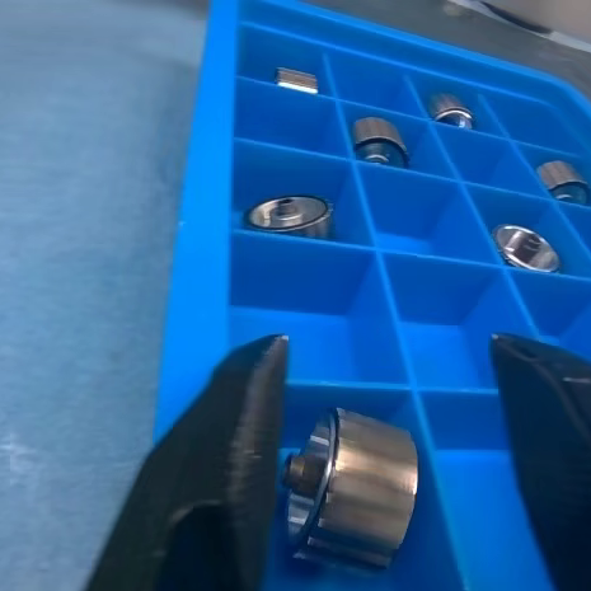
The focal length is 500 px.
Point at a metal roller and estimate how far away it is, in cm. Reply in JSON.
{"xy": [351, 482], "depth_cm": 10.9}
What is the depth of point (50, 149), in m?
0.212
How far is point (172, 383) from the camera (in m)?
0.091
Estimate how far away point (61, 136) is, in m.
0.221
